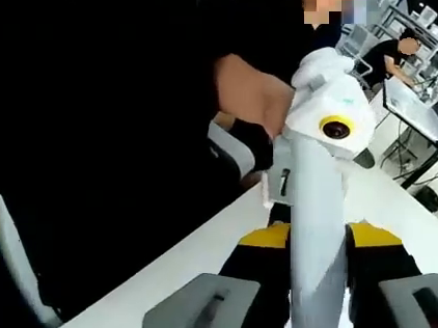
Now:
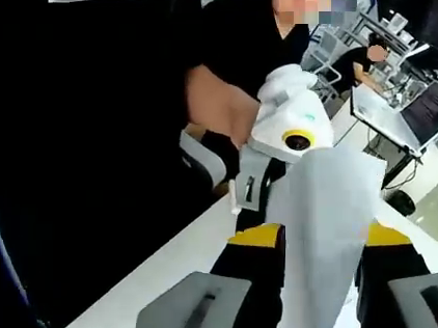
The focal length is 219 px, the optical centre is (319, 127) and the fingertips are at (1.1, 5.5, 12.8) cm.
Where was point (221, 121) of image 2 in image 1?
[253, 110]
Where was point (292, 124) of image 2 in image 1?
[329, 109]
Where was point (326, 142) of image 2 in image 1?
[367, 128]
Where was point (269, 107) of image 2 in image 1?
[304, 93]
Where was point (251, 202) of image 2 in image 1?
[285, 196]
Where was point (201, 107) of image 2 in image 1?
[232, 95]
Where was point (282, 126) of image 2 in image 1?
[319, 112]
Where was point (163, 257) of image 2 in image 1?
[178, 253]
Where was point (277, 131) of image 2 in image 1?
[314, 118]
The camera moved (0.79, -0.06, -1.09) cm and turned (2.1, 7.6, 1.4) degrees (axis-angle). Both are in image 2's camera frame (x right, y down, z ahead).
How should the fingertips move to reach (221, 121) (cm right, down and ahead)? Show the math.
Match in image 1: (253, 110)
Lens distortion: small
With the camera's turn undone = (253, 110) rotated by (-2.1, -7.6, -1.4) degrees = (220, 119)
Shift in y = 119 - 121 = -2 px, too small to triangulate
Estimated depth ≈ 28.5 cm
Right of the camera ≈ -13.7 cm
Down from the camera ≈ -0.7 cm
From the fingertips = (right, down, depth) - fingertips = (-13.7, -0.7, 28.5) - (1.1, 5.5, 12.8) = (-14.8, -6.2, 15.7) cm
Between the fingers? no
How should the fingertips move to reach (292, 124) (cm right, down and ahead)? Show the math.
Match in image 1: (329, 109)
Lens distortion: small
With the camera's turn undone = (329, 109) rotated by (-2.1, -7.6, -1.4) degrees = (300, 117)
Shift in x = 300 - 292 = 8 px, too small to triangulate
Estimated depth ≈ 18.0 cm
Right of the camera = (x - centre x) * depth / focal length = (292 - 319) * 18.0 / 219 = -2.2 cm
Down from the camera = (y - centre y) * depth / focal length = (124 - 127) * 18.0 / 219 = -0.2 cm
From the fingertips = (right, down, depth) - fingertips = (-2.2, -0.2, 18.0) - (1.1, 5.5, 12.8) = (-3.3, -5.7, 5.2) cm
Between the fingers? no
